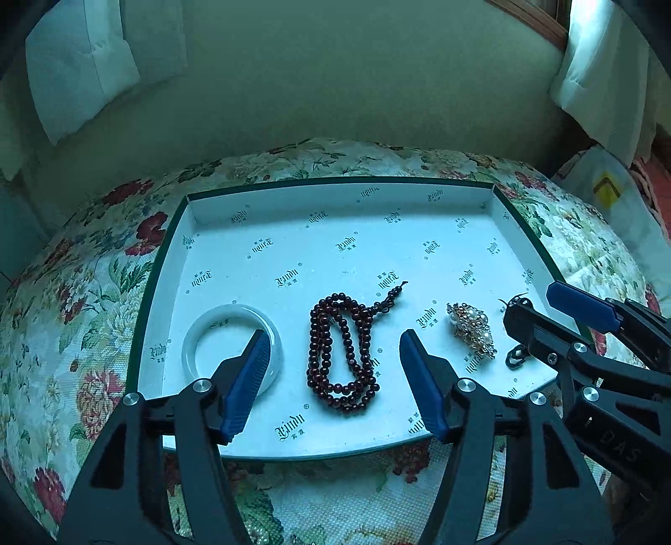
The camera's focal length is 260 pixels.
[request] What's the depth to point (361,209)?
[reply] About 24.8 cm
[request] What's the depth to point (442,252)?
[reply] About 21.9 cm
[request] What's the depth to point (190,303)?
[reply] About 17.7 cm
[request] What's the depth to point (399,307)?
[reply] About 18.3 cm
[request] What's the depth to point (361,395)?
[reply] About 14.1 cm
[request] What's the depth to point (505,393)?
[reply] About 13.9 cm
[request] For this image, determine the depth of point (436,153).
[reply] About 39.5 cm
[request] Not the pixel distance, the real one: how far is point (399,307) from point (361,209)?
[reply] About 11.0 cm
